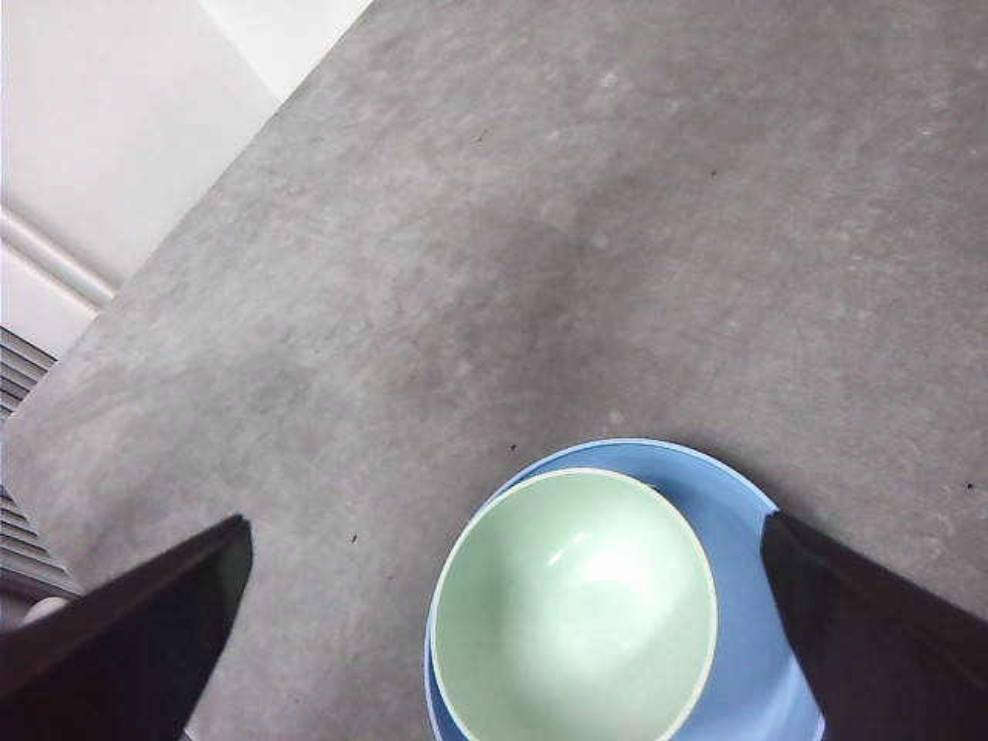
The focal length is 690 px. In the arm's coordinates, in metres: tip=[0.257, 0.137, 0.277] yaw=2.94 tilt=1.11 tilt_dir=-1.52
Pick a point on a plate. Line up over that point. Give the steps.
Plate: at (741, 510)
Going straight down, the gripper lands: below the image
Offset right in the image: about 0.016 m
Offset up in the image: about 0.110 m
Image right, in the arm's axes = (cos(yaw), sin(yaw)) = (cos(2.94), sin(2.94)) = (-0.980, 0.200)
Image up, in the arm's axes = (-sin(yaw), cos(yaw)) = (-0.200, -0.980)
Move = offset right * image right + offset up * image up = 0.016 * (-0.980, 0.200) + 0.110 * (-0.200, -0.980) = (-0.038, -0.105) m
Goal = tip + move = (0.257, 0.137) + (-0.038, -0.105) = (0.219, 0.032) m
Length of the move = sqrt((-0.038)^2 + (-0.105)^2) = 0.112 m
Already lined up (within 0.02 m)? 0.112 >= 0.02, so no
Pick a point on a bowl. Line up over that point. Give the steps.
Bowl: at (575, 610)
Going straight down, the gripper lands: below the image
Offset right in the image: about -0.079 m
Offset up in the image: about 0.079 m
Image right, in the arm's axes = (cos(yaw), sin(yaw)) = (cos(2.94), sin(2.94)) = (-0.980, 0.200)
Image up, in the arm's axes = (-sin(yaw), cos(yaw)) = (-0.200, -0.980)
Move = offset right * image right + offset up * image up = -0.079 * (-0.980, 0.200) + 0.079 * (-0.200, -0.980) = (0.062, -0.093) m
Goal = tip + move = (0.257, 0.137) + (0.062, -0.093) = (0.319, 0.044) m
Length of the move = sqrt(0.062^2 + (-0.093)^2) = 0.112 m
Already lined up (within 0.02 m)? 0.112 >= 0.02, so no
